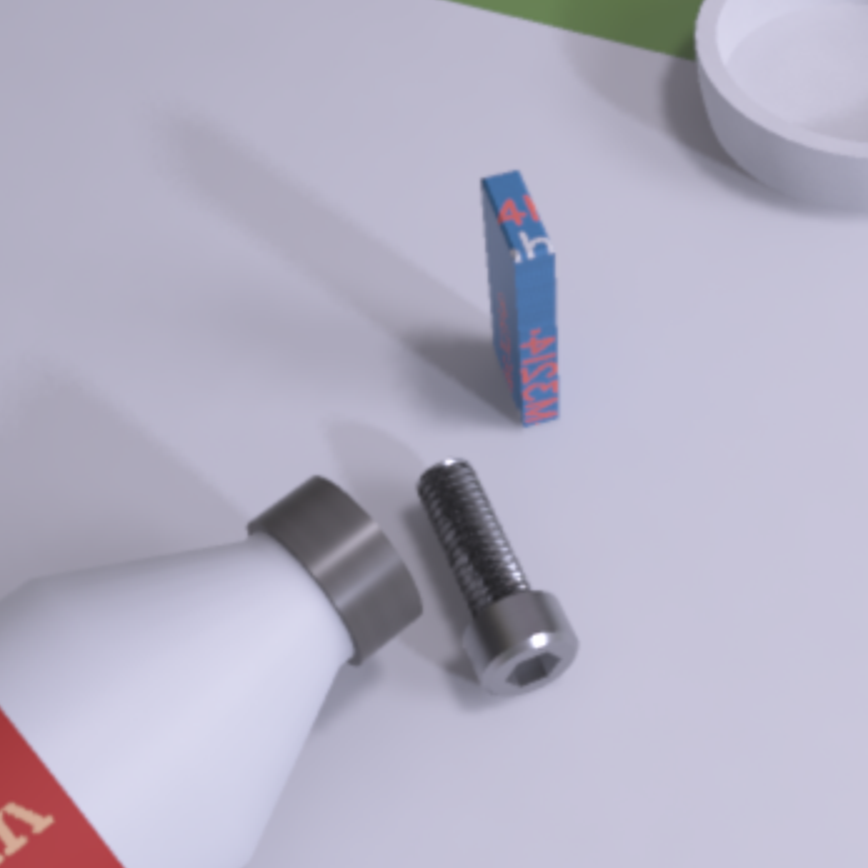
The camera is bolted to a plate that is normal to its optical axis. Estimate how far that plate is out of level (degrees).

approx. 37 degrees

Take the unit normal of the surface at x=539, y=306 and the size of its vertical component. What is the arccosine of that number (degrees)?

approx. 90 degrees

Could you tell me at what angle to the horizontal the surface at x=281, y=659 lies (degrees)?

approx. 54 degrees

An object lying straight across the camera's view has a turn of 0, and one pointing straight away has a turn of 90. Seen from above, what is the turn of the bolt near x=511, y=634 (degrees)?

approx. 70 degrees

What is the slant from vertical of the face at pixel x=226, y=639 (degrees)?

approx. 54 degrees

